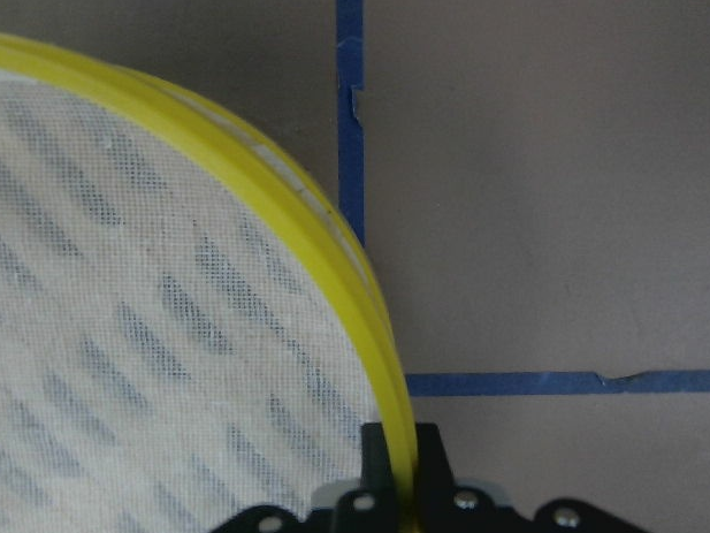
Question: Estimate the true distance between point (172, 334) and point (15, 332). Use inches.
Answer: 2.2

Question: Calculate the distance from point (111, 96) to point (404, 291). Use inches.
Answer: 5.1

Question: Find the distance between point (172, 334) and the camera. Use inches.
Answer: 7.2

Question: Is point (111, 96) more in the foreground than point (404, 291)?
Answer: Yes

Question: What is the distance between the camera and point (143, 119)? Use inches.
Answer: 4.9

